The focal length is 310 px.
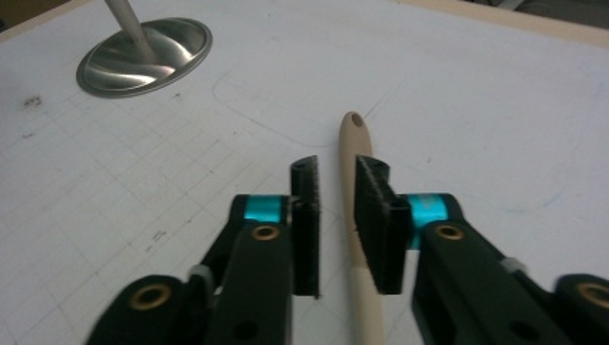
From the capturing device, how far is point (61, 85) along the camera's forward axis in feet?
1.067

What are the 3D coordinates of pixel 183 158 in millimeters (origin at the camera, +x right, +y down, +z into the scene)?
(-93, -10, 240)

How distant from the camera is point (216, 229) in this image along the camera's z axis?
0.654ft

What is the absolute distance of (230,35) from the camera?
0.348 m

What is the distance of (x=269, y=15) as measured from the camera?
0.366 m

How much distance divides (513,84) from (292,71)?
0.612 ft

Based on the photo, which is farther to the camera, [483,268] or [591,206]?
[591,206]

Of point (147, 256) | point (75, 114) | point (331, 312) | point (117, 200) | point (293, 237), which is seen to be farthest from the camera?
point (75, 114)

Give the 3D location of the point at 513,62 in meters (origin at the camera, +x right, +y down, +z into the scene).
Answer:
(0.179, -0.094, 0.266)

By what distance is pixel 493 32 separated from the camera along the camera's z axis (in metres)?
0.295

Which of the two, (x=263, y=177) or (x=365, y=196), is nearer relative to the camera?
(x=365, y=196)

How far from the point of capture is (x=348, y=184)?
20.1cm

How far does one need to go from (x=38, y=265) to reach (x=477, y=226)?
10.76 inches

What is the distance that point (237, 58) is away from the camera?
318 mm

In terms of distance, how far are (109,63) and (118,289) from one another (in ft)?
0.832

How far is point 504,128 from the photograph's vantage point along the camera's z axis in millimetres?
223

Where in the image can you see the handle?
[358,237]

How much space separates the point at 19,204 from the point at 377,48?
0.325m
